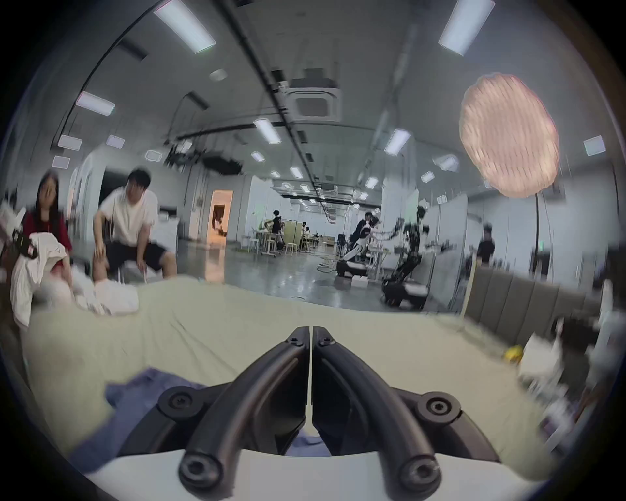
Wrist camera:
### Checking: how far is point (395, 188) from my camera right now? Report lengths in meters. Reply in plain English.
The estimated depth of point (395, 188) from the camera is 5.46m.

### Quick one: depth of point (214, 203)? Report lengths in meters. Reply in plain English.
From the look of it, point (214, 203) is 6.23m from the camera.

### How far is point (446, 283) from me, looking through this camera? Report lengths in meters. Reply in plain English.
The distance from the camera to point (446, 283) is 2.44m.

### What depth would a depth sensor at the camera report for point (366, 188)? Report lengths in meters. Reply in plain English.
Point (366, 188) appears at a camera distance of 6.80m.

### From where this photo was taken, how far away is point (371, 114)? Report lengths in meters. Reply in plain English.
From the lens, point (371, 114) is about 3.80m away.

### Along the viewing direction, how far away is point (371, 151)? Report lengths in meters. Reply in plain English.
Seen from the camera, point (371, 151) lies at a depth of 5.60m.

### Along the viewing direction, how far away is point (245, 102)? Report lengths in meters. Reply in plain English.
From where the picture was taken, point (245, 102) is about 3.29m away.

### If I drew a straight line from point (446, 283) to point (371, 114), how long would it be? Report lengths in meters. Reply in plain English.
In the real scene, point (446, 283) and point (371, 114) are separated by 4.35m, point to point.

